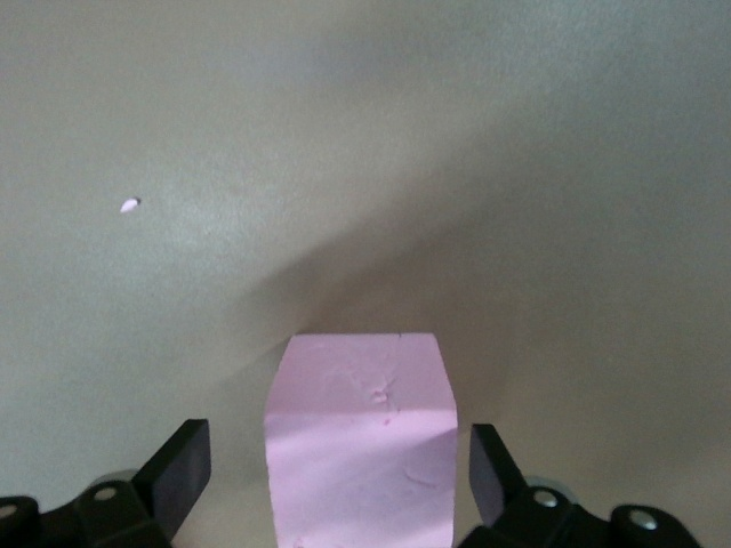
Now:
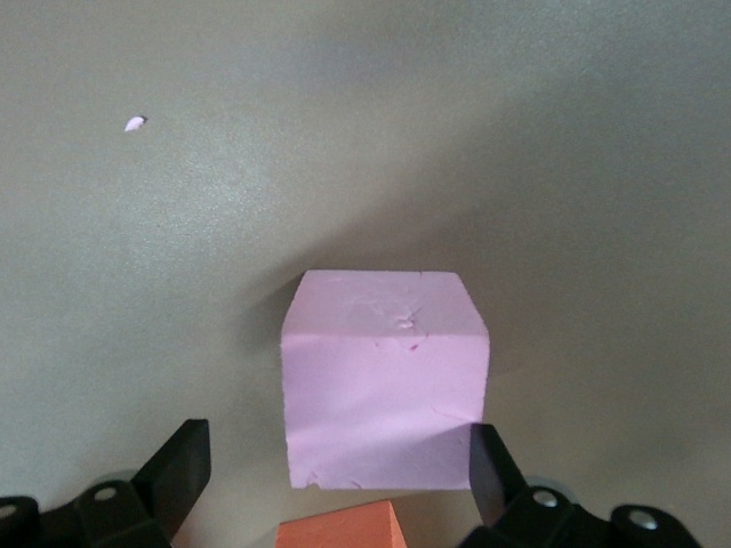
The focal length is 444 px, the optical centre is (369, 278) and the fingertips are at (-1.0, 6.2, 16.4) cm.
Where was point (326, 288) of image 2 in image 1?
[308, 356]
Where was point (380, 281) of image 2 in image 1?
[361, 347]
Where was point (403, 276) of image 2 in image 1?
[383, 340]
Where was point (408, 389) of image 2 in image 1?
[383, 460]
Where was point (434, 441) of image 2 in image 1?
[410, 504]
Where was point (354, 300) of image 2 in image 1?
[334, 371]
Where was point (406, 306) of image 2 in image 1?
[382, 376]
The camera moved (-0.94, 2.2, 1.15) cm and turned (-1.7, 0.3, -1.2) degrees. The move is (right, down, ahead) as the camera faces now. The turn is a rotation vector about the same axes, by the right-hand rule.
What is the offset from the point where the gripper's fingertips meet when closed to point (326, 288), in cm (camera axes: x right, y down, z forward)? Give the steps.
Match in image 1: (308, 356)
Lens distortion: small
Without the rotation = (308, 356) rotated by (1.7, -0.3, 1.2) degrees = (304, 341)
Shift in y = 341 - 288 = 53 px
Pixels from centre = 341 - 278 = 63 px
Depth = (focal length * move down - pixels from centre * move ahead) / shift = (444 * 2.2 - 63 * 1.15) / 53 = (976.8 - 72.45) / 53 = 904.35 / 53 = 17.1 cm
Right of the camera = (x - centre x) * depth / focal length = (326 - 369) * 17.1 / 444 = -1.7 cm
Down from the camera = (y - centre y) * depth / focal length = (288 - 278) * 17.1 / 444 = 0.4 cm
Offset = (right, down, depth) - fingertips = (-1.7, 0.4, 17.1) - (-1.0, 6.2, 16.4) = (-0.7, -5.8, 0.7) cm
Would closing now pinch that exact spot? no
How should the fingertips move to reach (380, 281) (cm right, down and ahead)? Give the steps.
Match in image 1: (361, 347)
Lens distortion: small
Without the rotation = (361, 347) rotated by (1.7, -0.3, 1.2) degrees = (357, 333)
Shift in y = 333 - 281 = 52 px
Pixels from centre = 333 - 278 = 55 px
Depth = (focal length * move down - pixels from centre * move ahead) / shift = (444 * 2.2 - 55 * 1.15) / 52 = (976.8 - 63.25) / 52 = 913.55 / 52 = 17.6 cm
Right of the camera = (x - centre x) * depth / focal length = (380 - 369) * 17.6 / 444 = 0.4 cm
Down from the camera = (y - centre y) * depth / focal length = (281 - 278) * 17.6 / 444 = 0.1 cm
Offset = (right, down, depth) - fingertips = (0.4, 0.1, 17.6) - (-1.0, 6.2, 16.4) = (1.4, -6.1, 1.2) cm
Would closing now pinch that exact spot? no
